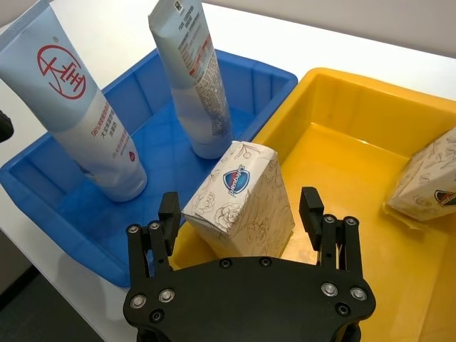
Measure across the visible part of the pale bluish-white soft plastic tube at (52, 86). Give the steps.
Real span ≈ 17.3 cm
Edges: (14, 23), (123, 202)
Span in the image = √((123 − 14)² + (202 − 23)²) = 210 px
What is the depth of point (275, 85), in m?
0.279
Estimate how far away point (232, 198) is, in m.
0.148
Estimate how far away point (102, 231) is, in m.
0.276
